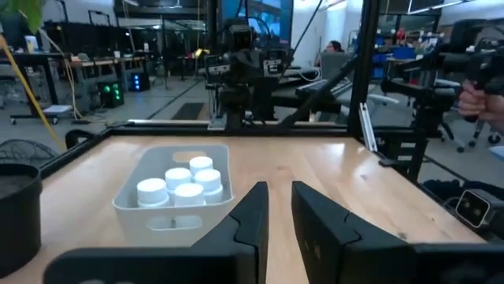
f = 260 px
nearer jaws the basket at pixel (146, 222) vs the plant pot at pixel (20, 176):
basket
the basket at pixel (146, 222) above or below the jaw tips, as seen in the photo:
below
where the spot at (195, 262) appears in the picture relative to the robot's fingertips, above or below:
below
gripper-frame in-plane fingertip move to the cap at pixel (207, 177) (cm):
left 7.5; down 10.8
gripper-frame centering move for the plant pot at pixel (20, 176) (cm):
left 31.0; down 9.2
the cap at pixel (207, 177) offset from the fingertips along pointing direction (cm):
22.0
